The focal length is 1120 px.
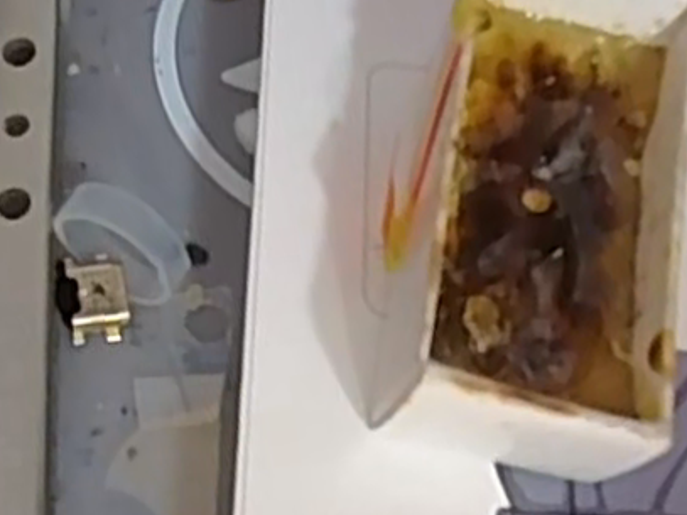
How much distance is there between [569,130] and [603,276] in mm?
16

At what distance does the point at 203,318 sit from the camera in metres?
0.13

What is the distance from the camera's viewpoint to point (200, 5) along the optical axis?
0.15 meters

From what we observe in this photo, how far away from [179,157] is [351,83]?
0.03 meters

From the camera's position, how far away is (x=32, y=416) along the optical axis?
112mm

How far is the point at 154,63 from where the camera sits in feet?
0.48

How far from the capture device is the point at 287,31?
0.13m

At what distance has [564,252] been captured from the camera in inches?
4.44

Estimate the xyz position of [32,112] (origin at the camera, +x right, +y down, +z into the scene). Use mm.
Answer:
(-36, -17, 127)

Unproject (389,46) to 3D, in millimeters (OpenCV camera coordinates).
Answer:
(4, -23, 130)

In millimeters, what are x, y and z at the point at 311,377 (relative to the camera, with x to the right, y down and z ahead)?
(-3, 12, 111)

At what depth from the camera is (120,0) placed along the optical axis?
15.0 cm

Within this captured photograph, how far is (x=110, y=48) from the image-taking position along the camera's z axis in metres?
0.15

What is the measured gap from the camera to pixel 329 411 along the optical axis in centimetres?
11.0
